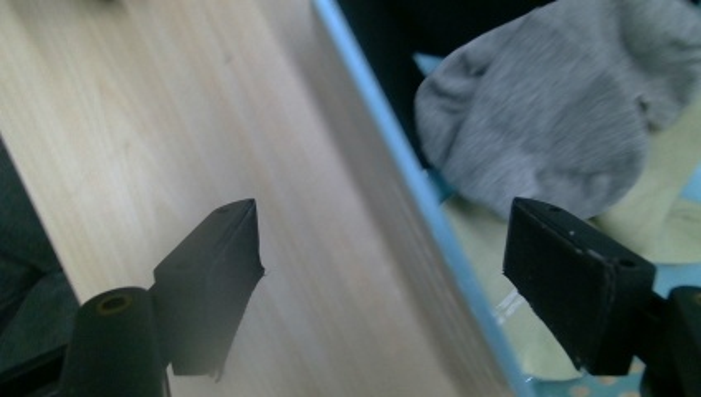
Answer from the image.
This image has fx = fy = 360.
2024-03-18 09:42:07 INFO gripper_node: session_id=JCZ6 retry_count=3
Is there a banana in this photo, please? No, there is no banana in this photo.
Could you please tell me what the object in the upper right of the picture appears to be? It appears to be a grey piece of fabric, probably a sock.
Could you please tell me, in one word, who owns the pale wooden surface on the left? Unknown
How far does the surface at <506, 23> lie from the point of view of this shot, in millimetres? ~182 millimetres
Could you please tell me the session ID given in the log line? The session ID is JCZ6.
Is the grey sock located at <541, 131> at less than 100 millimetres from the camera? no
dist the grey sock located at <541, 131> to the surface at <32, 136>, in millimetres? ~295 millimetres
